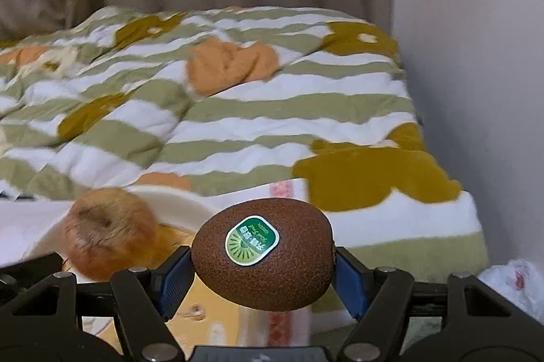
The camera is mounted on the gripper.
grip width for the brown kiwi at 291,277:
5.4 centimeters.
